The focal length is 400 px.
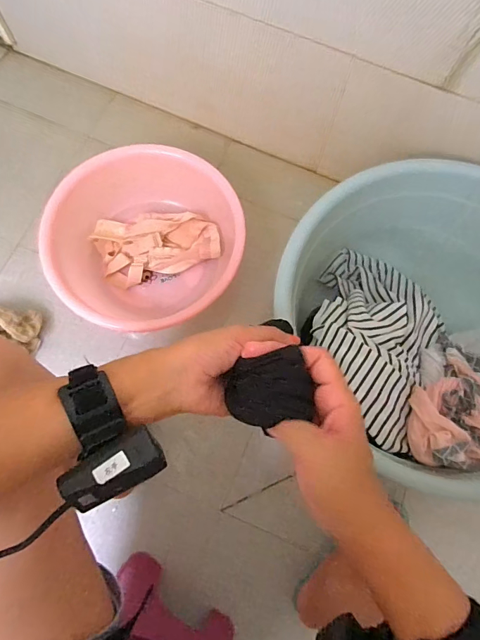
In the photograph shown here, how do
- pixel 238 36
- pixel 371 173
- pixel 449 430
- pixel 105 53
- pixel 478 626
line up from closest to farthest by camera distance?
pixel 478 626 → pixel 449 430 → pixel 371 173 → pixel 238 36 → pixel 105 53

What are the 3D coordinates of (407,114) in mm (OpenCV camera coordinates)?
(286, -351, 687)

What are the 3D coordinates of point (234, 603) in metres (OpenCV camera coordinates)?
(-0.009, 0.485, 0.689)

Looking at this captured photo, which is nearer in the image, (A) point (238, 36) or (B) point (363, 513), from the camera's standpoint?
(B) point (363, 513)

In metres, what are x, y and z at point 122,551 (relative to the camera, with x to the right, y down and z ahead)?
(-0.203, 0.402, 0.698)

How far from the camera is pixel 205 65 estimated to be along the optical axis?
830 mm

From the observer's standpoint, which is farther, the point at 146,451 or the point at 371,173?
the point at 371,173

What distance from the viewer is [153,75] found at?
0.90 metres

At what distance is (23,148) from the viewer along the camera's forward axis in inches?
36.39

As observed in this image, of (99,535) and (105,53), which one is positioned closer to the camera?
(99,535)

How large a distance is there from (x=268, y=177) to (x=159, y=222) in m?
0.27

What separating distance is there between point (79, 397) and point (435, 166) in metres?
0.66

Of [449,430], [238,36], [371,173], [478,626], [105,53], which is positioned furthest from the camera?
[105,53]

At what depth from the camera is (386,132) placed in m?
0.73

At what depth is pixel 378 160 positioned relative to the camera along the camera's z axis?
2.542 feet

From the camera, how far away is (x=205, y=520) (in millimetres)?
730

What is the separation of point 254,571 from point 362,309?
496 millimetres

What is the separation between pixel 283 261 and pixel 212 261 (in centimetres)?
23.9

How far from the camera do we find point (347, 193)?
0.65 metres

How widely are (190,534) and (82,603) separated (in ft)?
1.13

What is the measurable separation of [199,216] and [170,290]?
164 mm

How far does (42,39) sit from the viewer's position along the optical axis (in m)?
0.92

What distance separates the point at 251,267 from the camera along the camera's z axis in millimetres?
954
